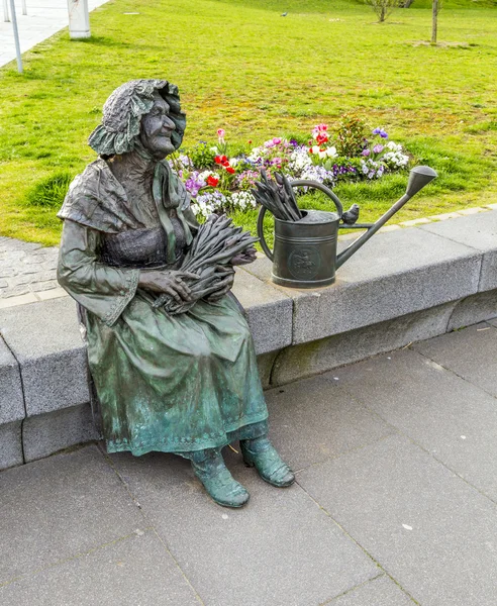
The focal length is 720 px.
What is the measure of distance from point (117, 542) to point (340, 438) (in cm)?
124

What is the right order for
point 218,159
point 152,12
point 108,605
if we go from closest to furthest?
point 108,605 → point 218,159 → point 152,12

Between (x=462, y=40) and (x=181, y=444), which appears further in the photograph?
(x=462, y=40)

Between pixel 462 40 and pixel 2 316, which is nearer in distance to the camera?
pixel 2 316

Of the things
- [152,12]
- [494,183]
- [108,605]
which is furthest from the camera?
[152,12]

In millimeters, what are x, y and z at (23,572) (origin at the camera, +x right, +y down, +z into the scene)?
(-840, 1006, 2689)

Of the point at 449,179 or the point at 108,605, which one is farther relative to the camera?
the point at 449,179

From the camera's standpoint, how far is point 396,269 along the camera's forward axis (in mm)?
4191

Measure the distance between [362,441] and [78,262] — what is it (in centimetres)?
162

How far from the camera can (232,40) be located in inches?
639

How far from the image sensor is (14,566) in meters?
2.72

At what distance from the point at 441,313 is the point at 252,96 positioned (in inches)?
249

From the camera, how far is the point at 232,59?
1355cm

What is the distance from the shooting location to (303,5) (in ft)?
91.6

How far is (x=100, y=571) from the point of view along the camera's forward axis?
2.71m

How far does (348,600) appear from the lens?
2604 mm

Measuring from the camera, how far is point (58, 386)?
3170 mm

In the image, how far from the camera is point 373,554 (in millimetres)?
2822

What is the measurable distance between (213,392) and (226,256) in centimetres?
61

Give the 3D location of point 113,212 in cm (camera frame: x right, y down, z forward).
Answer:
(-57, -38, 304)

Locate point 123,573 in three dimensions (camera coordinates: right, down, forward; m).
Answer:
(-0.47, 1.02, 2.71)

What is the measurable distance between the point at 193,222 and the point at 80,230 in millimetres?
642

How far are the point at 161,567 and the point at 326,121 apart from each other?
684 cm
